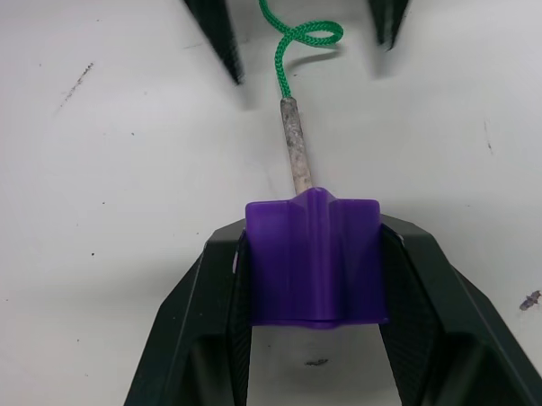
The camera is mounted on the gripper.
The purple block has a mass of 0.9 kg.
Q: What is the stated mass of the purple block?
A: 0.9 kg
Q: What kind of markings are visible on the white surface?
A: Dark scuffs and specks
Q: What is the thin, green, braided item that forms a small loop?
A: A cord
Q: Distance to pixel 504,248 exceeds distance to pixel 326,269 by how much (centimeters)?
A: 2.5cm.
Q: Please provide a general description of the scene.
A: Two dark gripper jaws hold a purple block above a scuffed white surface. Beyond the block, a thin greyish rod is joined to a looped green cord. Two dark, pointed shapes extend into view from the top edge.
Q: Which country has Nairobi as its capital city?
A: Kenya
